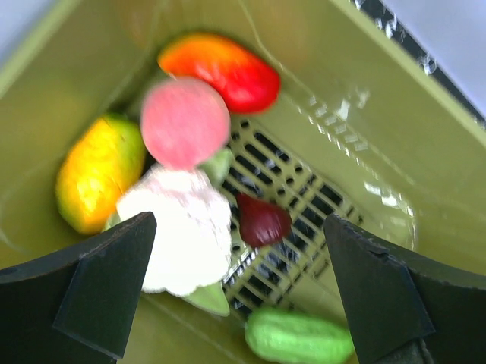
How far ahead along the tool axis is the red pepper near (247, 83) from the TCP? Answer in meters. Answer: Approx. 0.158 meters.
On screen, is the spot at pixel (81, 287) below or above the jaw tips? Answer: Below.
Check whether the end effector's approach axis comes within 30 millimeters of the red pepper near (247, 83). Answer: Yes
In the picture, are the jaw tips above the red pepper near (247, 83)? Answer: No.
